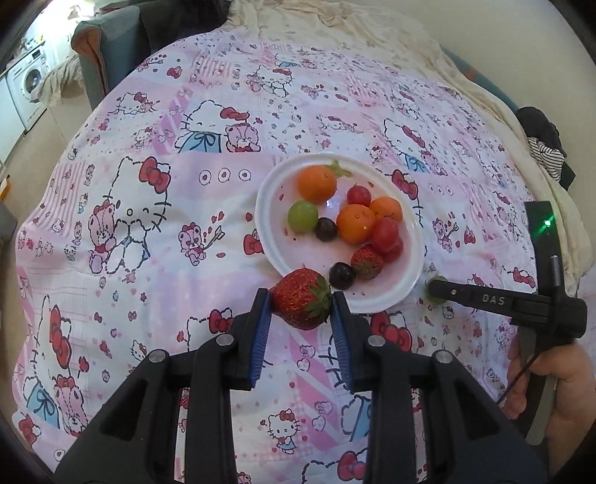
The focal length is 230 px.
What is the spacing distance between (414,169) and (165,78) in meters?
0.434

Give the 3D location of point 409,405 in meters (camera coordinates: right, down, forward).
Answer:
(0.029, 0.044, 0.044)

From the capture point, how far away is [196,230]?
0.215 metres

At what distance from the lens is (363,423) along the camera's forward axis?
0.145 m

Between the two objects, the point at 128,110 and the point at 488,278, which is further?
the point at 488,278

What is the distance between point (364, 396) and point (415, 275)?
0.446ft

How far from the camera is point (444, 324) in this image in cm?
22.0

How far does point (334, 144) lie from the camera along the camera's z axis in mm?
305

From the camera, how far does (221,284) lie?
0.181 metres

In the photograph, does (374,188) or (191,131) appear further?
(374,188)

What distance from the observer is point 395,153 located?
32.5cm

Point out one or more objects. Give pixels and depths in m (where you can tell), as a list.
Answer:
- pink patterned cloth (148, 223): 0.196 m
- strawberry (367, 262): 0.214 m
- cream sheet (335, 22)
- washing machine (27, 80)
- green grape (303, 217): 0.228 m
- white plate (269, 208): 0.227 m

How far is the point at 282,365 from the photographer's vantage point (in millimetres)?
172

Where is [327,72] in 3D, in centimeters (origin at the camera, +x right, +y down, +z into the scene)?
(6.7, -39.2, 43.3)

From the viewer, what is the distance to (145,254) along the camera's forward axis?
180 mm

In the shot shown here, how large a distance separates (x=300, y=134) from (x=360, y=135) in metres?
0.104

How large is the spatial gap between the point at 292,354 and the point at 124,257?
17.9cm
